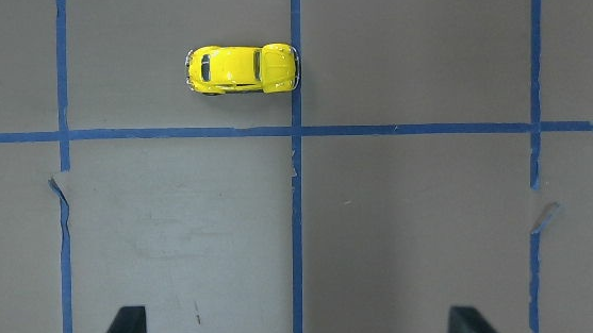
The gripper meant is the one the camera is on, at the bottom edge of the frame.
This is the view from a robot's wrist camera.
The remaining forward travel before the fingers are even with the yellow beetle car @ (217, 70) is 31.9cm.
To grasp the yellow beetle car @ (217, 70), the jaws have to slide left.
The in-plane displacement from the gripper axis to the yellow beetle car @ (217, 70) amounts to 5.0cm to the left and 8.9cm up.
